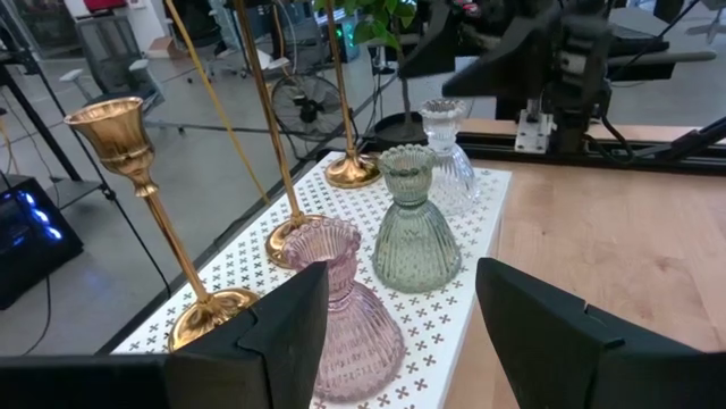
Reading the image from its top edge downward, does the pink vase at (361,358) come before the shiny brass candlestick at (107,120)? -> No.
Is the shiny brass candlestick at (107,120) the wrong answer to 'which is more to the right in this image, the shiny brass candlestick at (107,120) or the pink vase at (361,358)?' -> Yes.
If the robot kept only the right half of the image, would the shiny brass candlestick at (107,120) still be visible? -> No.
